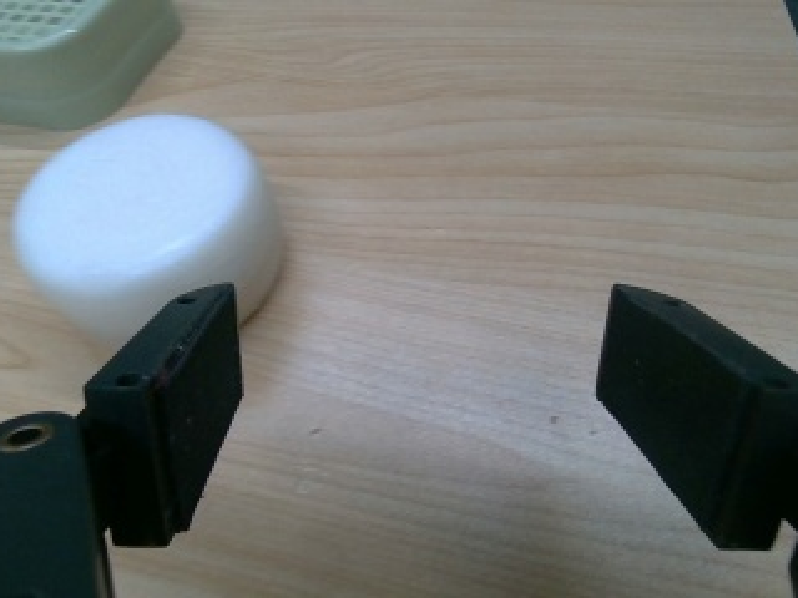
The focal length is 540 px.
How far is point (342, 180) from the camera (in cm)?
18.4
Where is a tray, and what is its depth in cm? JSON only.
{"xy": [8, 56], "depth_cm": 18.9}
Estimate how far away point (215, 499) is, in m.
0.13
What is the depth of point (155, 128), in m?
0.15
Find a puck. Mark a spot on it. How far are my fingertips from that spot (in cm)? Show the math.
Where the fingertips would meet: at (418, 330), depth: about 11.2 cm
Puck: at (148, 225), depth: about 12.7 cm
Forward = object depth - fingertip depth = 12.7 - 11.2 = 1.5 cm
Right of the fingertips: about -6.2 cm
Down from the fingertips: about -2.4 cm
Distance = sqrt(forward^2 + right^2 + down^2) = sqrt(1.5^2 + (-6.2)^2 + (-2.4)^2) = 6.8 cm
